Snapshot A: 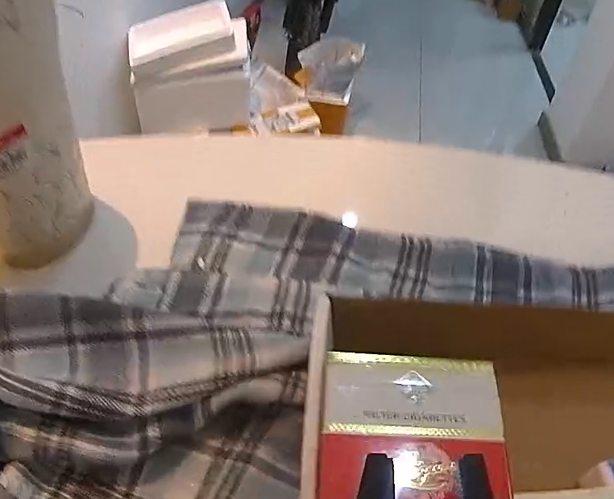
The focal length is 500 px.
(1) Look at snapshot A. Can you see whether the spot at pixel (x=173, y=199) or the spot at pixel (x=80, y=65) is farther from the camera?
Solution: The spot at pixel (x=80, y=65)
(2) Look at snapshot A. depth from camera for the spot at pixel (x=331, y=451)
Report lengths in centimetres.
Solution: ~13.8 centimeters
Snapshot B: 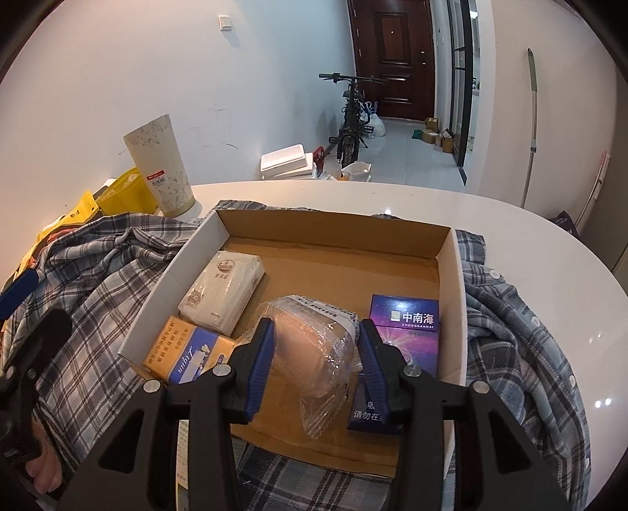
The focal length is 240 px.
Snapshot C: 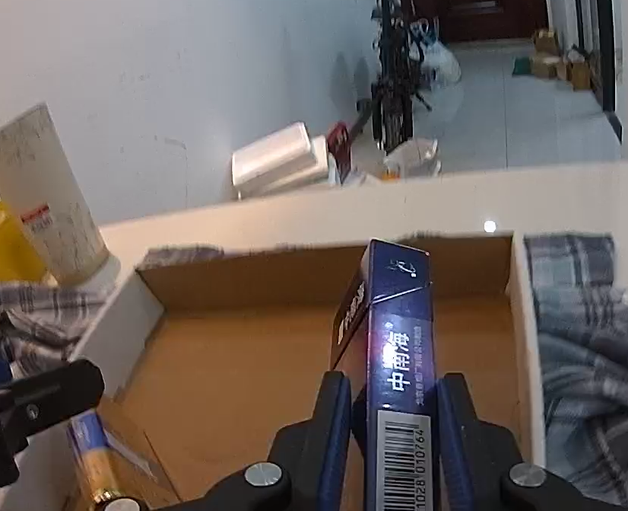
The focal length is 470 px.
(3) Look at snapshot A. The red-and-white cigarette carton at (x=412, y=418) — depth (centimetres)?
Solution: ~14.2 centimeters
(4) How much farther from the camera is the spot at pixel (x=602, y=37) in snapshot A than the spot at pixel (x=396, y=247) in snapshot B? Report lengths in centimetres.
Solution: 98.7 centimeters
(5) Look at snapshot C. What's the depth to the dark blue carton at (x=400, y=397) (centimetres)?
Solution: ~10.7 centimeters
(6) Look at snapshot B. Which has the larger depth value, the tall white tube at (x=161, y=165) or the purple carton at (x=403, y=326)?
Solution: The tall white tube
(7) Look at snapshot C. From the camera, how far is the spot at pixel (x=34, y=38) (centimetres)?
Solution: ~77.2 centimeters
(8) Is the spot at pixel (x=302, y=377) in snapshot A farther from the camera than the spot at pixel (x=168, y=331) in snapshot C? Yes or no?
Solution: No
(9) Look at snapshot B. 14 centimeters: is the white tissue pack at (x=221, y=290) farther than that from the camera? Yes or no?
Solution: Yes
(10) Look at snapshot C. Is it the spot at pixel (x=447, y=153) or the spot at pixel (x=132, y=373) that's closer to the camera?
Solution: The spot at pixel (x=132, y=373)
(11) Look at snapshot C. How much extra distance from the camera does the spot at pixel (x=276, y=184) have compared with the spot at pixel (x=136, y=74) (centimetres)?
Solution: ~29.1 centimeters
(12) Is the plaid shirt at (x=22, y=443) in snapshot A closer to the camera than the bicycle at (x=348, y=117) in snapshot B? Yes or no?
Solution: Yes
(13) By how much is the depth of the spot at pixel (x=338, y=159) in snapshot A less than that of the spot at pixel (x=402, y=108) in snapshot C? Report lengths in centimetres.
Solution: 145.1 centimeters
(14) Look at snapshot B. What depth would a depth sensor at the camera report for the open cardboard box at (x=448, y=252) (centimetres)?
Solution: ~17.5 centimeters
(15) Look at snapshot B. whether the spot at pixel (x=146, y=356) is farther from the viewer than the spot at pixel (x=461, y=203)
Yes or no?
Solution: No
